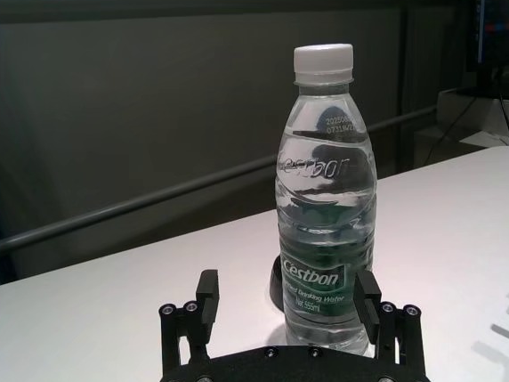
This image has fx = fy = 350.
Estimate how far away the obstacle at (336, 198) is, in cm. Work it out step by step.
True size ≈ 6.3 cm
Edge pixels: (275, 195), (375, 200)
Size in the image = √((375 - 275)² + (200 - 195)²) = 100 px
Depth = focal length · true size / size in the image = 350 · 6.3 / 100 = 22.1 cm
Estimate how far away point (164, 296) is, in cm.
36.4
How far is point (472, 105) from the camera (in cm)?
104.4
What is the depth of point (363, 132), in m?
0.203
